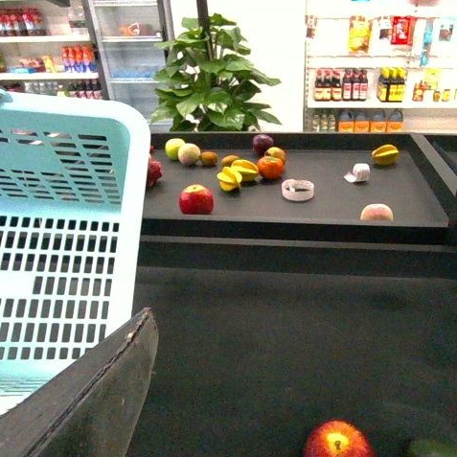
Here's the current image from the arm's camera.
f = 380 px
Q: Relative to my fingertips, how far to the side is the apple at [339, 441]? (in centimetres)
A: In the left-right direction, the apple at [339, 441] is displaced from the claw by 6.8 centimeters right.
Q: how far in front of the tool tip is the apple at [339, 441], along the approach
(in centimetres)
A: In the pointing direction, the distance still to close between the jaws and the apple at [339, 441] is 18.1 centimeters.
